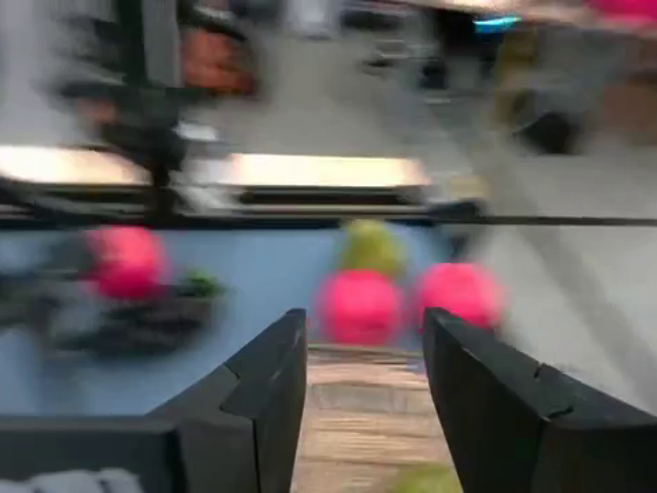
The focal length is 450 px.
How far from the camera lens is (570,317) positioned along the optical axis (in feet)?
5.421

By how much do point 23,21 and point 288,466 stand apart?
9.038ft

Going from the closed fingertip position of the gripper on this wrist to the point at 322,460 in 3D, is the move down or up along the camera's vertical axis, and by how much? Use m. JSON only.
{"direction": "down", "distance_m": 0.153}

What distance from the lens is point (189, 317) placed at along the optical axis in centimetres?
41.2

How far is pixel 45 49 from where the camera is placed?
2.136 meters

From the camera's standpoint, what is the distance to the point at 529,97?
2.802 meters

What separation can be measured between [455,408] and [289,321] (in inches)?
1.48

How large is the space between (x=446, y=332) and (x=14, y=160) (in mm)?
668

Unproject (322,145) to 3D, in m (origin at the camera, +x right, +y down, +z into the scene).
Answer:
(-0.033, -0.534, 2.363)

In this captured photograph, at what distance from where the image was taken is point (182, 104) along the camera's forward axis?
479mm

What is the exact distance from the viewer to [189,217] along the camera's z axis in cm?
54.7

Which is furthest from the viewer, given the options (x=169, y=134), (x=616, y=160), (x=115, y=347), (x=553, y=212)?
(x=616, y=160)

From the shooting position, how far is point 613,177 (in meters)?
2.497

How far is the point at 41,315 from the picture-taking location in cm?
27.4

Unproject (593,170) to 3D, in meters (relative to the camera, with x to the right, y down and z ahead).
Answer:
(1.497, -0.429, 2.523)

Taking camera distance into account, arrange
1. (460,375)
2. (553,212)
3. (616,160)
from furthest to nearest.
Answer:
(616,160) → (553,212) → (460,375)

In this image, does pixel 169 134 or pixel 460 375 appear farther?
pixel 169 134

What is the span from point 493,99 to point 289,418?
11.096 feet

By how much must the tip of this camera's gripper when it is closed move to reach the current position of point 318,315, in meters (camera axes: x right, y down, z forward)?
(-0.019, 0.054, 0.360)

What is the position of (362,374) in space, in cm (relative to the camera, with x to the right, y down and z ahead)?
(3.2, 12.1, 41.9)

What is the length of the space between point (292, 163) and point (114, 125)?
0.271 meters

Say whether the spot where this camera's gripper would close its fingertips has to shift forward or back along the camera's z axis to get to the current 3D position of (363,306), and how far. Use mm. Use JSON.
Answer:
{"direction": "forward", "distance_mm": 297}

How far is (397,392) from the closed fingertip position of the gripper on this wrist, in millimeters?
328

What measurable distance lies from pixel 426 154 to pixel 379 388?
2172mm

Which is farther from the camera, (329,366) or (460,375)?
(329,366)

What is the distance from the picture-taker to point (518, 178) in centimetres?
236.1

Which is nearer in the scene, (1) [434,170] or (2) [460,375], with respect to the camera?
(2) [460,375]
